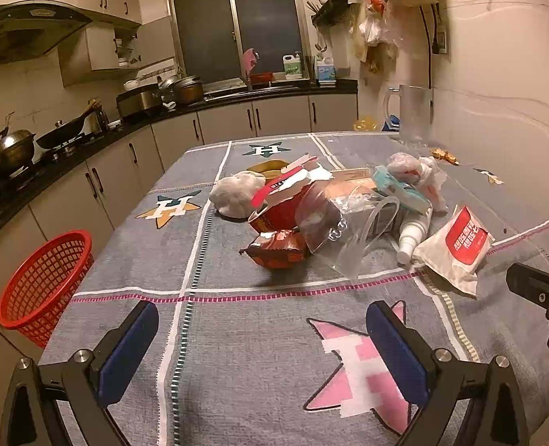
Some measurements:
**Question:** Need depth of point (362,277) from the camera. Use a full sentence.
**Answer:** The distance between the lens and point (362,277) is 0.198 meters.

**Question:** Where in the image do you see a grey wad, and how far from the camera (in metres)? Don't guess: give NOT_FOUND if it isn't shown.
**Answer:** (235,195), 0.274 meters

**Question:** Point to a white bottle. Don't guess: give NOT_FOUND if it isn't shown.
**Answer:** (412,237)

**Question:** Give me the depth of the orange snack wrapper at (277,247). Use a full sentence. Don't guess: give NOT_FOUND if it isn't shown.
**Answer:** The camera depth at the orange snack wrapper at (277,247) is 0.184 meters.

**Question:** How far away does point (306,253) sit from the point where this was shot? Use a full sentence.
**Answer:** In this image, the depth of point (306,253) is roughly 0.230 meters.

